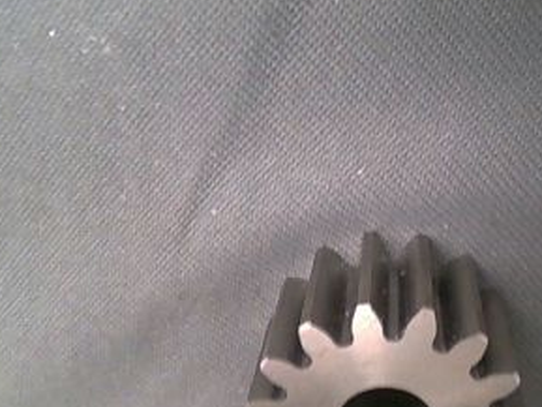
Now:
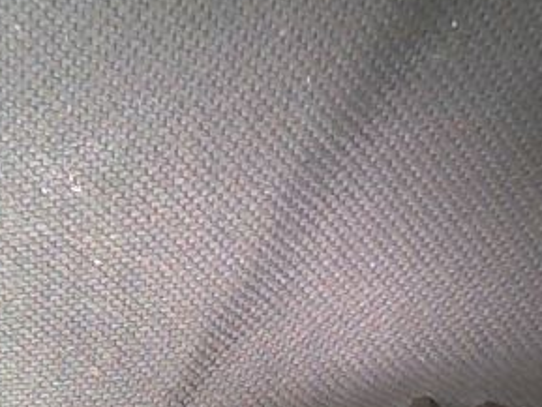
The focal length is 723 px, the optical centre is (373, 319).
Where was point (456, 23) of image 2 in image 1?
out of view
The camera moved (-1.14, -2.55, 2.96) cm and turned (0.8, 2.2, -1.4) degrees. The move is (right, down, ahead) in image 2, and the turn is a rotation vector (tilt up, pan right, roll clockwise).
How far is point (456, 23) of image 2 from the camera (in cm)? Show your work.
Match in image 1: out of view, so can't triangulate
Depth: about 6.6 cm
